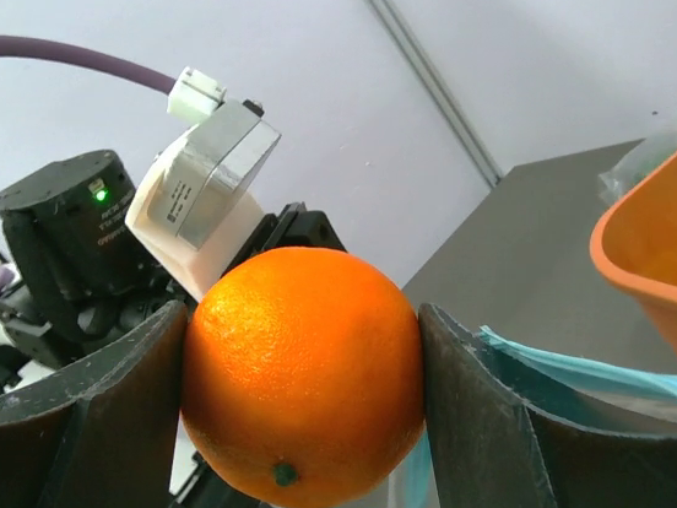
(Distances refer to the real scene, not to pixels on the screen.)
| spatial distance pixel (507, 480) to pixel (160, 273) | 20.3 centimetres |
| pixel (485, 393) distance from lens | 9.4 centimetres |
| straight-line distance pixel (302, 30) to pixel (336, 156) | 23.5 centimetres |
